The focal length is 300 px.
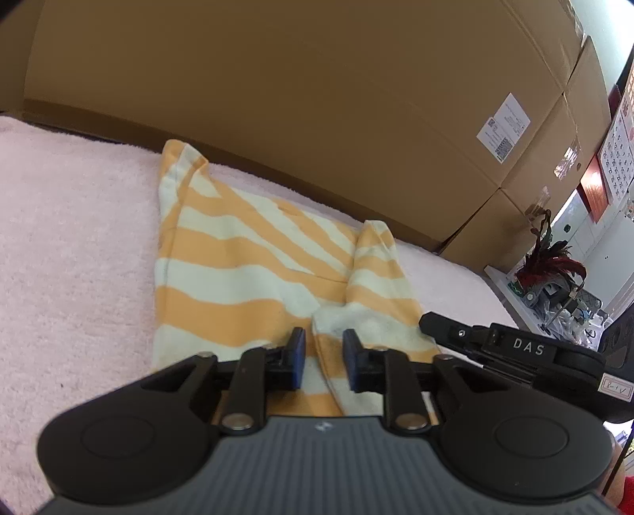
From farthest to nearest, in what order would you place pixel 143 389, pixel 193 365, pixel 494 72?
1. pixel 494 72
2. pixel 193 365
3. pixel 143 389

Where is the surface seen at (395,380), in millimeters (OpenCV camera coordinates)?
(20, 34, 81)

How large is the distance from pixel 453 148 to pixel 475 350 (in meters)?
0.28

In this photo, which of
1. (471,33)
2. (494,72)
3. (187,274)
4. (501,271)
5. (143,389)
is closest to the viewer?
(143,389)

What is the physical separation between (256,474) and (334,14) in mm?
324

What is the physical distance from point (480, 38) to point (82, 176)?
43.3 cm

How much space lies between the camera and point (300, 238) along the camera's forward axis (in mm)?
257

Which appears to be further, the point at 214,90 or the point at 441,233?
the point at 441,233

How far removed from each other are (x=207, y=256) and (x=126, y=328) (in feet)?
0.22

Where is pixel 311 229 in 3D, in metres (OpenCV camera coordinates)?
(-0.014, -0.032, 0.276)

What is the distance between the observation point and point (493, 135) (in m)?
0.34

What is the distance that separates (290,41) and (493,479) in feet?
1.05

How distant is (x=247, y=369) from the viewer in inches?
3.36

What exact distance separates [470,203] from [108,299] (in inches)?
18.46

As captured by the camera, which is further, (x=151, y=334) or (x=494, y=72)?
(x=494, y=72)

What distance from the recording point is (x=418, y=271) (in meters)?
0.35

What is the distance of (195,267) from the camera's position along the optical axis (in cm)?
15.7

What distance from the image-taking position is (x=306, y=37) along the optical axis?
8.72 inches

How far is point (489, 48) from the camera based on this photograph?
0.815ft

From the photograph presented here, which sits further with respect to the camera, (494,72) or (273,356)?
(494,72)

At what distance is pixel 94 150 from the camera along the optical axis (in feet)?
0.63

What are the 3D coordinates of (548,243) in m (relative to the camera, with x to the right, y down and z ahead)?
(0.495, -0.047, 0.523)

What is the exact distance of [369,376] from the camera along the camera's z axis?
9.9 cm
